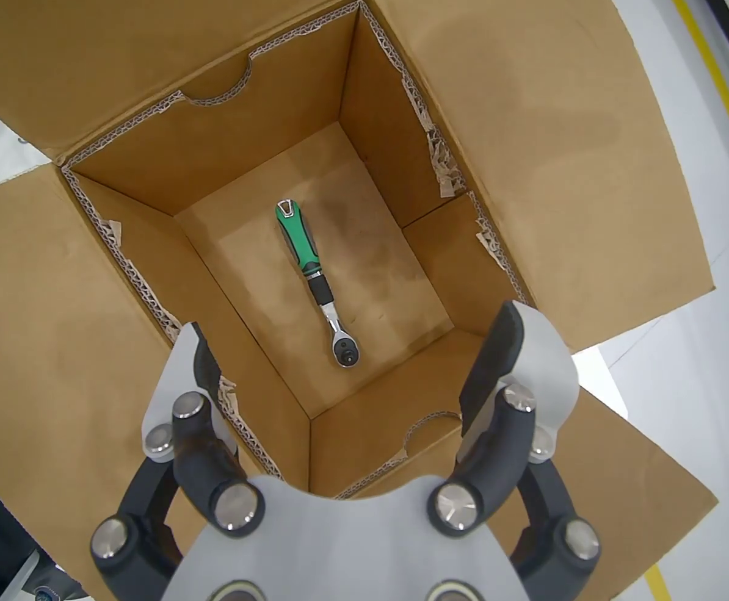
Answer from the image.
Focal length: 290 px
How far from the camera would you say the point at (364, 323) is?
Roughly 37.0 centimeters.

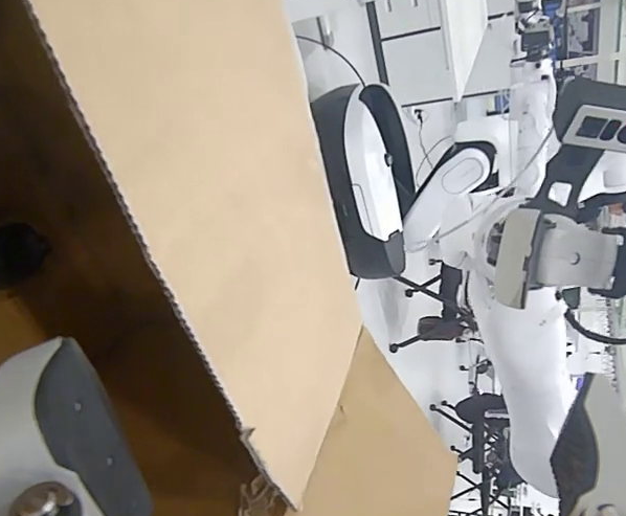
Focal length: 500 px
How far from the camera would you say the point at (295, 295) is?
Roughly 19.7 centimeters.

